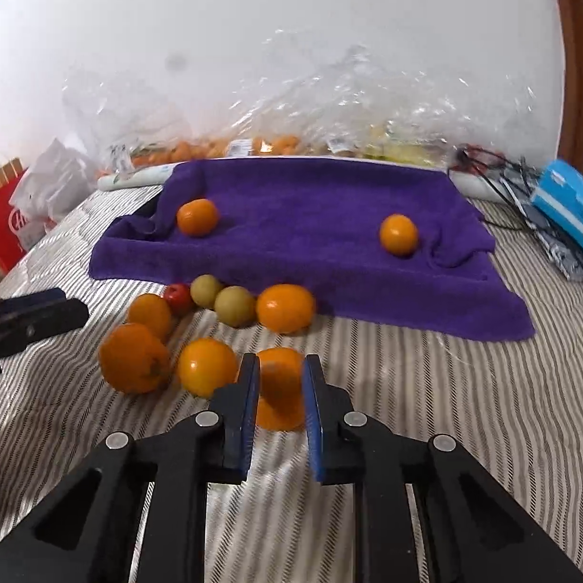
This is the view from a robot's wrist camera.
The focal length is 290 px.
width (the round orange @ (196, 217)): 1.7 in
the round orange @ (196, 217) depth value: 10.6 in
distance camera to the purple towel @ (302, 221): 11.2 in
